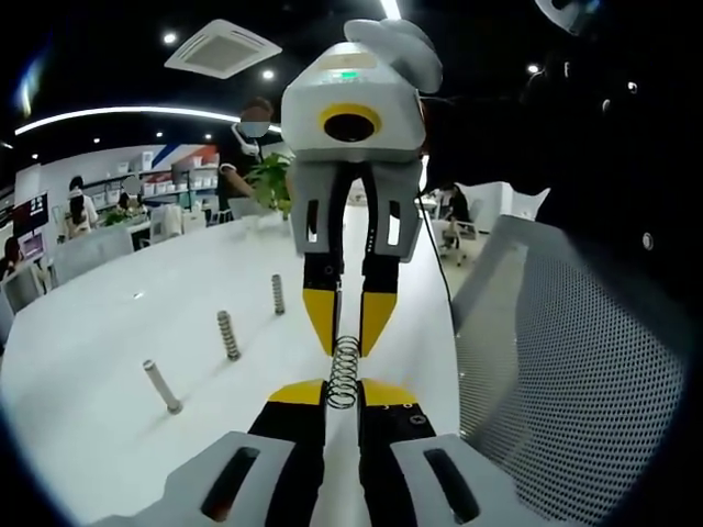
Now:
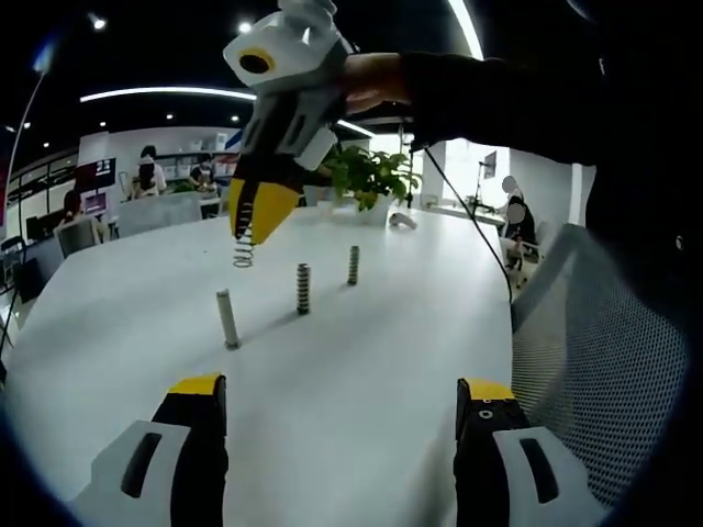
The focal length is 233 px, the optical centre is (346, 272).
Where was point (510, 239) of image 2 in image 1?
[444, 220]
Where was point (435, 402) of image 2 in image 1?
hidden
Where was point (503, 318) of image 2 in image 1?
[444, 323]
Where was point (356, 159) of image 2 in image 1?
[275, 167]
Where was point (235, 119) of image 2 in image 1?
[160, 135]
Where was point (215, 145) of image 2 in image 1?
[142, 165]
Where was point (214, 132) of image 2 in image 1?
[140, 151]
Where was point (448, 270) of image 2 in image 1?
hidden
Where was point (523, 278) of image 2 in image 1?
[462, 255]
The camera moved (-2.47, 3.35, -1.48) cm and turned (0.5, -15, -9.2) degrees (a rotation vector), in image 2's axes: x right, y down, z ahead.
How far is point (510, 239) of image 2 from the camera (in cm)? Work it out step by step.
In image 1: (444, 220)
Lens distortion: too large to triangulate
Estimated depth ≈ 313.2 cm
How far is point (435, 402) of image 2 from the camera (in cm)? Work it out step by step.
In image 1: hidden, so can't triangulate
Estimated depth ≈ 14.9 cm
